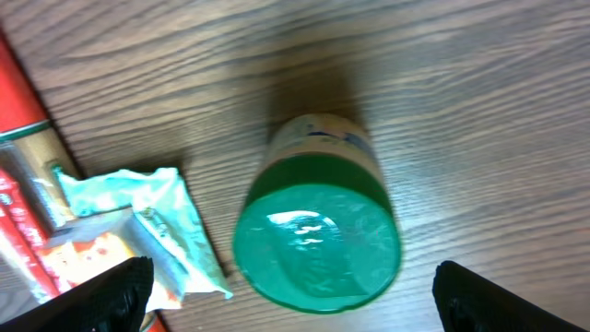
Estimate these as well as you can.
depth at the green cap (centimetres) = 11.0
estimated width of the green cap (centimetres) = 6.0
